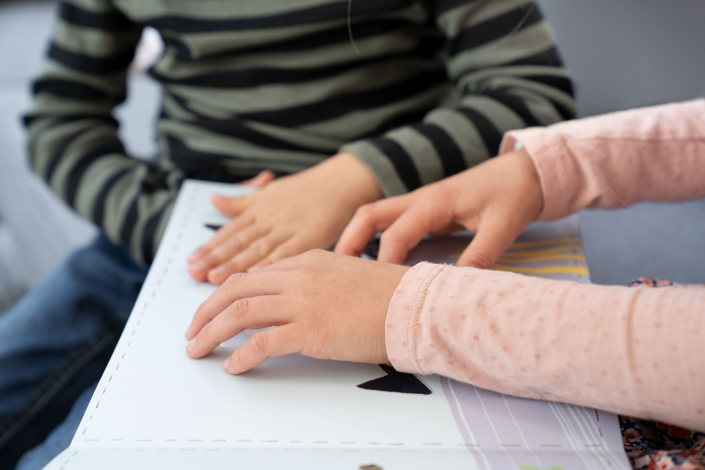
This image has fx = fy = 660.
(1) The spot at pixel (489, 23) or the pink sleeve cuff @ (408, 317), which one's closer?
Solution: the pink sleeve cuff @ (408, 317)
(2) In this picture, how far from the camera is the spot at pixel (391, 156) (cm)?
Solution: around 58.2 centimetres
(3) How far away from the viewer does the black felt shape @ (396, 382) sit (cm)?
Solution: around 41.8 centimetres
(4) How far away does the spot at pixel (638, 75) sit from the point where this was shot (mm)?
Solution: around 411 millimetres
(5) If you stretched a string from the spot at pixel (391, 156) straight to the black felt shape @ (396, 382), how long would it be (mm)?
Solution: around 231 millimetres
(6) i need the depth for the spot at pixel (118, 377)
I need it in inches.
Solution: around 16.3 inches
